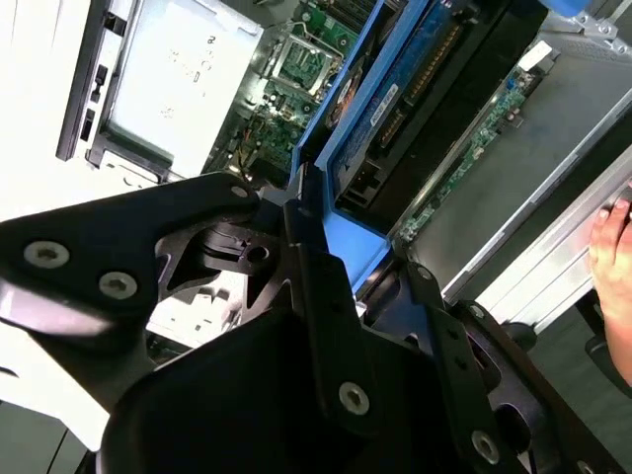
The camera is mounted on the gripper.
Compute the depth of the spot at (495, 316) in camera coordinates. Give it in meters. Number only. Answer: 0.579
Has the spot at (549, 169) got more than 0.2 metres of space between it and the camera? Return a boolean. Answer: true
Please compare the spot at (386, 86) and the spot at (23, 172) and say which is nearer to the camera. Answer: spot at (386, 86)
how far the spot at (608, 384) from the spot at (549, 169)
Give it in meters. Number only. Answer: 1.827
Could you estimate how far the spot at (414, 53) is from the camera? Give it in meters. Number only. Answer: 0.128
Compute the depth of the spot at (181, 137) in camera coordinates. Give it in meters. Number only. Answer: 0.298
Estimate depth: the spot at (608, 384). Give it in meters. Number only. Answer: 1.637
